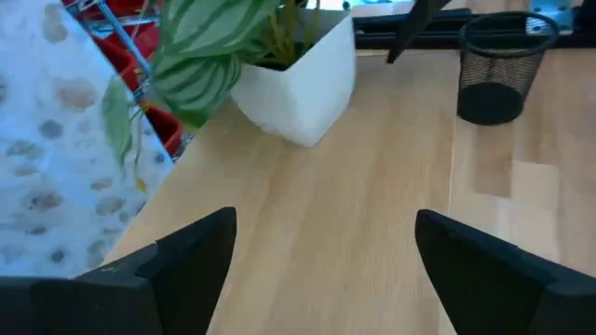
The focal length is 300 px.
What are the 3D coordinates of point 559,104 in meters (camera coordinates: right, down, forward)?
(0.331, -0.084, 0.382)

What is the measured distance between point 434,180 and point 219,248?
0.471 ft

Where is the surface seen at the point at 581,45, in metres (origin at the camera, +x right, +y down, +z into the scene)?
(0.408, -0.182, 0.434)

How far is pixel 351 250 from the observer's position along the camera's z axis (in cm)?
16.4

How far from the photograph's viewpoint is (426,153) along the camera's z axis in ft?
0.65

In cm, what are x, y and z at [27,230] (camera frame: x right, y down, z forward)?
(-80.7, 17.7, 88.1)

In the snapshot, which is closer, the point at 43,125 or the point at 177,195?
the point at 177,195

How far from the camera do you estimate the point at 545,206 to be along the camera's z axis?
11.88 inches

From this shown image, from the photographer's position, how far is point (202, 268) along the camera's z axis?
0.252ft

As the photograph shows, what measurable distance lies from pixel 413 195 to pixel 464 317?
0.342 ft

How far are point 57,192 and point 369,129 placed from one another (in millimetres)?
1057

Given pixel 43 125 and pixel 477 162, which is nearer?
pixel 477 162

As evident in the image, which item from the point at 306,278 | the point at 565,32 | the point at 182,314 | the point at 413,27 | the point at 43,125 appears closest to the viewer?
the point at 182,314

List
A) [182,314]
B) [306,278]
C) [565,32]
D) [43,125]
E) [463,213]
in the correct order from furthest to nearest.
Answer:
1. [43,125]
2. [565,32]
3. [463,213]
4. [306,278]
5. [182,314]

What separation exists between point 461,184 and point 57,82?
40.85 inches

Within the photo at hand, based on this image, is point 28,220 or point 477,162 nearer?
point 477,162

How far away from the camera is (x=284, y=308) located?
153 millimetres

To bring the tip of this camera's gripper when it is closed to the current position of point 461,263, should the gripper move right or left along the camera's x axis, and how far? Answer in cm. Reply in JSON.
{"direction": "right", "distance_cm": 3.4}

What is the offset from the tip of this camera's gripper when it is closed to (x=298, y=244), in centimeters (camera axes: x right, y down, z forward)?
(-1.1, 2.4, 6.6)

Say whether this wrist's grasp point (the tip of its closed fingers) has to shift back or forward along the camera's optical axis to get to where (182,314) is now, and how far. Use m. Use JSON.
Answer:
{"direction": "back", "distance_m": 0.042}

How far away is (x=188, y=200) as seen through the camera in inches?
8.71

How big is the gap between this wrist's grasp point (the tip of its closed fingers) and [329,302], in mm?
61

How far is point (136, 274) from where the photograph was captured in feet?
0.19

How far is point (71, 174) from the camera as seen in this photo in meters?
0.93

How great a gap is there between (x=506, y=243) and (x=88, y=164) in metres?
1.15

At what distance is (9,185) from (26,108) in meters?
0.22

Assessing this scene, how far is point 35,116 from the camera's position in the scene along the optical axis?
82.6 centimetres
